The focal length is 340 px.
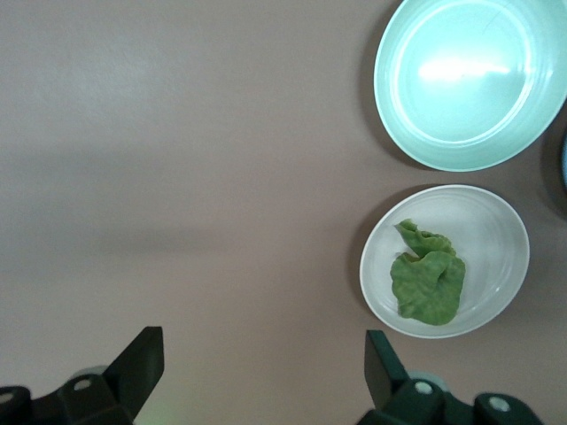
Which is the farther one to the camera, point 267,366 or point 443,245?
point 267,366

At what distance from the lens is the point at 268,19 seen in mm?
350

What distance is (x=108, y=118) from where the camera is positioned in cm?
38.1

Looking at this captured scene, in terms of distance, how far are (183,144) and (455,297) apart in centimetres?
36.7

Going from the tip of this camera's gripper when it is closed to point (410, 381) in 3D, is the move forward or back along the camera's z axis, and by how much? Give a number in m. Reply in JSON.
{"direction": "back", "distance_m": 0.054}

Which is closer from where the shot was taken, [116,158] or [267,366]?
[116,158]

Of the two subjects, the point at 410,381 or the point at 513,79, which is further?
the point at 513,79

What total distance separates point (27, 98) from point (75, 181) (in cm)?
9.9

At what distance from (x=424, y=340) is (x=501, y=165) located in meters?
0.246

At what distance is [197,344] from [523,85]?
1.638 ft

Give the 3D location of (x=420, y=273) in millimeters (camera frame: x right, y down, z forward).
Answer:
(158, 67, 405)

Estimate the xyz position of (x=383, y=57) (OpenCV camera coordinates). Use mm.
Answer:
(97, -158, 340)

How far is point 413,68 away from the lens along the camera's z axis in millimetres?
356

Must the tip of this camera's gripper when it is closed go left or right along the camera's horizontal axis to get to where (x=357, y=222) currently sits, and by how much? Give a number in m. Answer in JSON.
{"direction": "right", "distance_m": 0.096}

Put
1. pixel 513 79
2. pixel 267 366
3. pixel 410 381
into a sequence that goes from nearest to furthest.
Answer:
pixel 410 381
pixel 513 79
pixel 267 366

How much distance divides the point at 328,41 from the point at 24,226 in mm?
421

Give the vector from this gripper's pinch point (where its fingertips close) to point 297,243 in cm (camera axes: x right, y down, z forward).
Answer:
(2.4, -2.9, 25.9)

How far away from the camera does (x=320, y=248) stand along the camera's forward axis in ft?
1.395

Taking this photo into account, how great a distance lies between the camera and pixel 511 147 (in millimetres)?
366

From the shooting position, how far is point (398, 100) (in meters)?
0.361

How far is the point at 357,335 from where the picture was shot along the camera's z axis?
1.514ft

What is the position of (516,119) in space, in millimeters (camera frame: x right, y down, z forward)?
(247, -104, 366)

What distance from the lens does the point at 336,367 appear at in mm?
477

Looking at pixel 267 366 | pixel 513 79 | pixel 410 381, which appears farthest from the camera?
pixel 267 366

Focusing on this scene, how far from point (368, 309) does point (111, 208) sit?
348mm

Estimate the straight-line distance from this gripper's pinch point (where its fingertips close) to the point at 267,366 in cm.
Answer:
34.7

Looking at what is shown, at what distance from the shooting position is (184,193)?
40.6 cm
